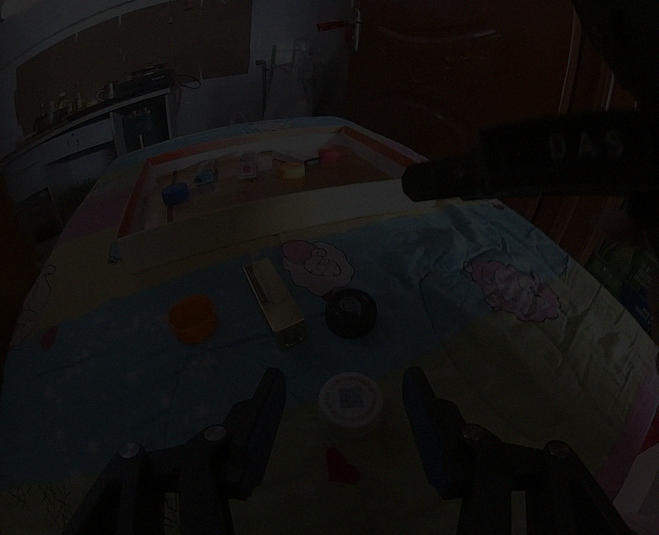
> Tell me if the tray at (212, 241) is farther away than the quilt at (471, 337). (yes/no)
Yes.
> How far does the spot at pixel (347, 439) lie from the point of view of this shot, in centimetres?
About 12 centimeters.
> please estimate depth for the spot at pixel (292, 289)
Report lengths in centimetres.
About 19 centimeters.
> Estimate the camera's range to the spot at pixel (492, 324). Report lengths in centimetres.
About 17 centimeters.
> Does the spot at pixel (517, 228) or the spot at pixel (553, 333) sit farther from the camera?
The spot at pixel (517, 228).
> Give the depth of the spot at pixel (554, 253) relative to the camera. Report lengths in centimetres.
About 25 centimeters.
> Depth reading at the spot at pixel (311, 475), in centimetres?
About 11 centimeters.
